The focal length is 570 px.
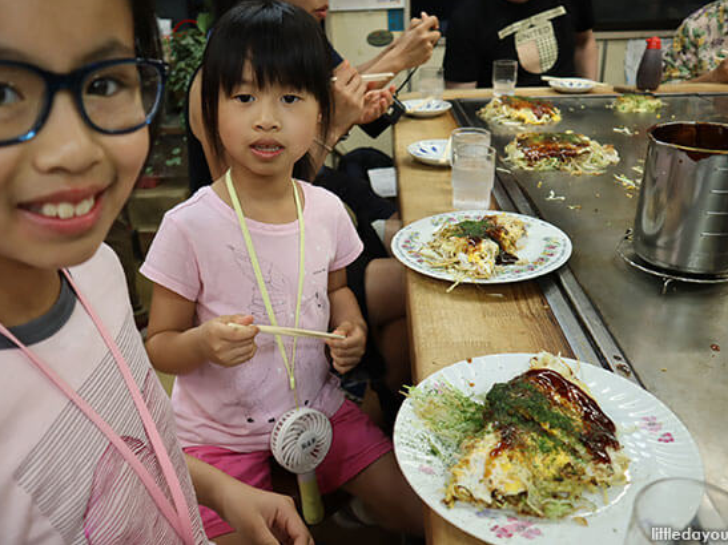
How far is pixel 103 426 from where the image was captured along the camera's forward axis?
29.9 inches

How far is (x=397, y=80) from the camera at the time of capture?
521cm

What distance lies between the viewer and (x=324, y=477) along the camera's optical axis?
1421 millimetres

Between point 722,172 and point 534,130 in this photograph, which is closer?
point 722,172

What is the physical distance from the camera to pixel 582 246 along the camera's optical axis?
1.47 m

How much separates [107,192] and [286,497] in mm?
769

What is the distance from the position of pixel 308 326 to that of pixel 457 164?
0.70 meters

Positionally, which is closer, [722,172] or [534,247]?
[722,172]

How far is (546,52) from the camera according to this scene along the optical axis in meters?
3.85

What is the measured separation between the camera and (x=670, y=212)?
1.23 metres

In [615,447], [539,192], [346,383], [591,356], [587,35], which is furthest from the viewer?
[587,35]

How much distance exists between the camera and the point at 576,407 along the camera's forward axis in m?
0.85

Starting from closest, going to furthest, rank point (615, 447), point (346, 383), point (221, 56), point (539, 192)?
point (615, 447)
point (221, 56)
point (539, 192)
point (346, 383)

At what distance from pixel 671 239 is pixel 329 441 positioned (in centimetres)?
86

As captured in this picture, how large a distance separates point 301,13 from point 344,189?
4.52ft

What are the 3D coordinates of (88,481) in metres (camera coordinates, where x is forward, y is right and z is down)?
(0.74, -0.36, 0.28)

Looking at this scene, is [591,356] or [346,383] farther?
[346,383]

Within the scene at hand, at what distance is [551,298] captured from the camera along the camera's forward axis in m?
1.26

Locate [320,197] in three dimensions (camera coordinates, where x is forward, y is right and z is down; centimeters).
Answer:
(154, -12, -20)

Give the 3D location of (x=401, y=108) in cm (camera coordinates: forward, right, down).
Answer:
(256, 16, -73)

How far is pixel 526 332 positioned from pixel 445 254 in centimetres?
33

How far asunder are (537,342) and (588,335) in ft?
0.33

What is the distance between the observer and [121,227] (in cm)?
308
